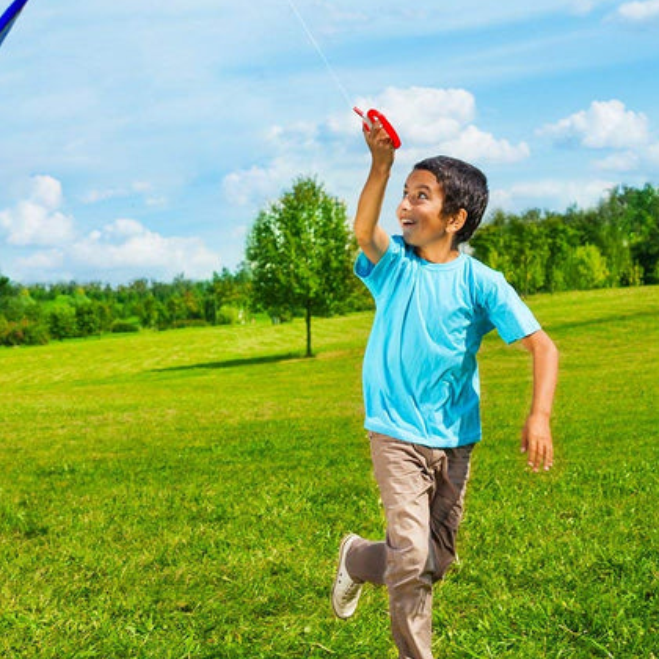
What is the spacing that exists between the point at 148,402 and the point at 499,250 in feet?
171

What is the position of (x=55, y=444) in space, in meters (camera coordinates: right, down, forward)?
(-4.17, 1.74, 18.20)

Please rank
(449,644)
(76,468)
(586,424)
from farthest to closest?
(586,424) > (76,468) > (449,644)

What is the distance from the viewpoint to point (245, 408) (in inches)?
984

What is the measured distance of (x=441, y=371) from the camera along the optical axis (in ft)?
16.4

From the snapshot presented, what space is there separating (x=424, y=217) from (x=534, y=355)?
2.48 feet

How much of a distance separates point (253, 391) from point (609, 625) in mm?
26757

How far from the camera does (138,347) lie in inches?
2480

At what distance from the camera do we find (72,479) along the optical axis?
42.9ft

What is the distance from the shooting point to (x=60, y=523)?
9.86 meters

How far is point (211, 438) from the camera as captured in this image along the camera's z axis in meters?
17.6

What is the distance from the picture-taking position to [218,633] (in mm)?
6346

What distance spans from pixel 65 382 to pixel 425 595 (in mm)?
42750

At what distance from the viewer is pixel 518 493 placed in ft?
34.4

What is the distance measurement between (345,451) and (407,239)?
30.3ft

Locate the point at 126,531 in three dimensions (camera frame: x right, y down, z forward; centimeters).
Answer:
(-157, 154, 928)

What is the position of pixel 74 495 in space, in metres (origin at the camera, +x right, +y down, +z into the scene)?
(-2.50, 1.61, 11.74)

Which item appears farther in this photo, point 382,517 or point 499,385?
point 499,385

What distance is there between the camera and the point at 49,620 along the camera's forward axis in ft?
22.1

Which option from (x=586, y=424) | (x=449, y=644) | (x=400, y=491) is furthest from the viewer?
(x=586, y=424)

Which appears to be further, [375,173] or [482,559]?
[482,559]

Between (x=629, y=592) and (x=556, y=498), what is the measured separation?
11.3 feet

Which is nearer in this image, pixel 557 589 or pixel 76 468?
pixel 557 589
